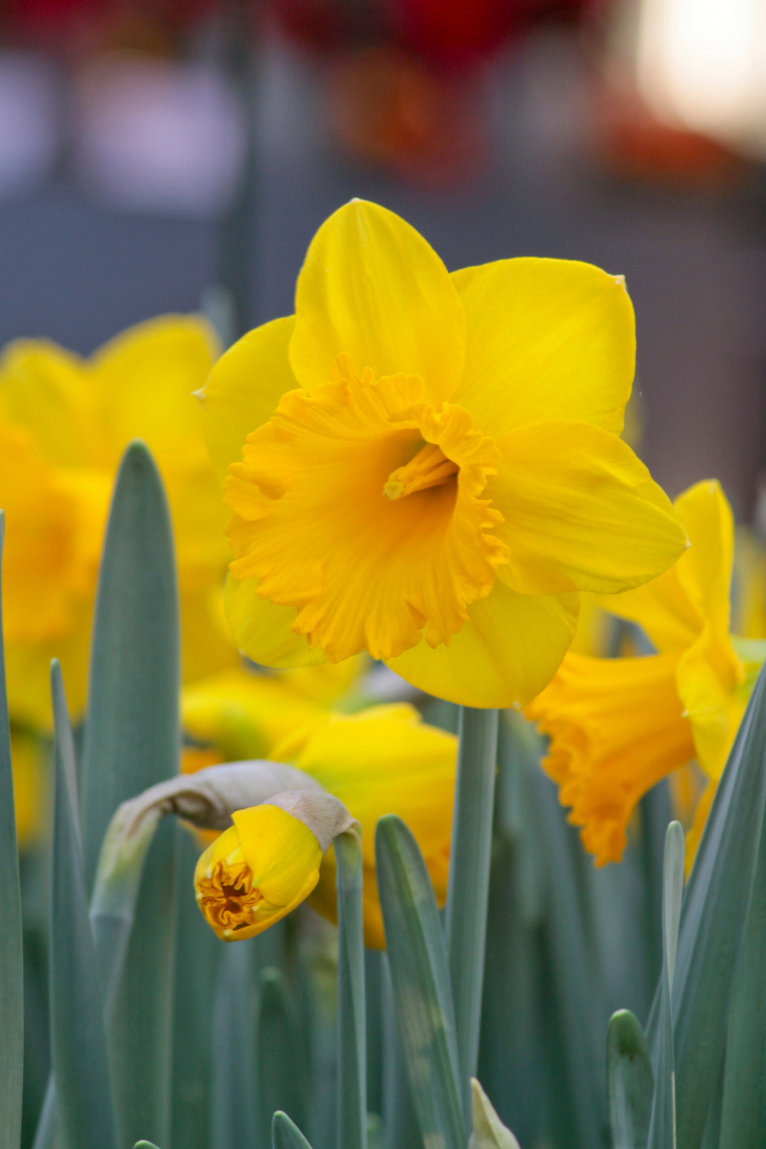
> How distant is the surface at (497,376) from the green flower stem at (470,882) (cm)? No need to be exact. Don't use digits.
nine centimetres
> If I'm looking through this camera, how far away is the green flower stem at (470,882) (cm)? No need to be exact. Don't use digits.
thirty-one centimetres
> the depth at the green leaf at (130,653) (cm)? No need to be exact. Don't use digits.
thirty-five centimetres
> Please verify whether the lens is less than 50 centimetres from the flower center at (361,529). Reply YES or NO.
YES
> How far is the surface at (435,976) to the flower center at (361,529) (cm)? No need to be exact. Don't use digits.
eight centimetres
> Find the depth of the surface at (267,549). Answer in cm. No need to be exact. Don't use digits.
thirty-one centimetres
> Tell me the distance between the camera and the surface at (497,376). Answer in cm. No need to be exact. Don't use digits.
thirty centimetres
